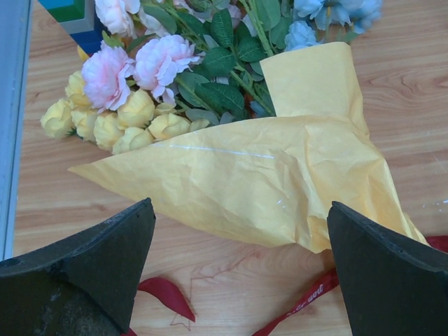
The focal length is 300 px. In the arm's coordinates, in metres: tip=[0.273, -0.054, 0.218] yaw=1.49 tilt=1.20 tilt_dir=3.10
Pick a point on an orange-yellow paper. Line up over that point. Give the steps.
Orange-yellow paper: pixel (245, 178)
Spot straight below the gripper: (255, 233)
Gap right in the picture ~ -0.007 m
Gap up in the picture ~ 0.044 m
Picture right, in the arm's axes = (cos(yaw), sin(yaw)) = (cos(1.49), sin(1.49)) = (0.081, 0.997)
Picture up, in the arm's axes = (-sin(yaw), cos(yaw)) = (-0.997, 0.081)
Move = gap right * picture right + gap up * picture up = -0.007 * (0.081, 0.997) + 0.044 * (-0.997, 0.081) = (-0.044, -0.003) m
Target = tip + move = (0.273, -0.054) + (-0.044, -0.003) = (0.229, -0.057) m
Distance to move = sqrt((-0.044)**2 + (-0.003)**2) = 0.044 m
Lined up before moving (within 0.02 m)? 0.044 >= 0.02, so no
